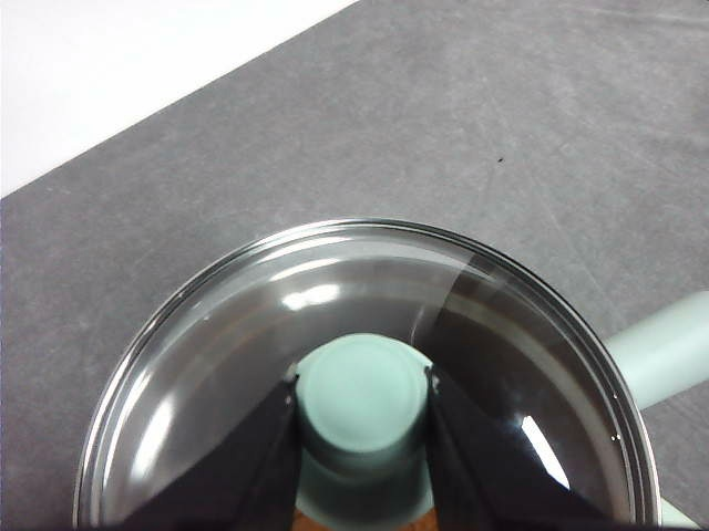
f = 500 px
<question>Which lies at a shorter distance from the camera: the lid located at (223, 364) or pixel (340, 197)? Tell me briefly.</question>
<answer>The lid located at (223, 364), I think.</answer>
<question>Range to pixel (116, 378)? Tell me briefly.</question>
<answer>Maybe 16.1 cm.</answer>
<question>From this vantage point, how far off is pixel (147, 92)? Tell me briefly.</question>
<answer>47.2 cm or so.</answer>
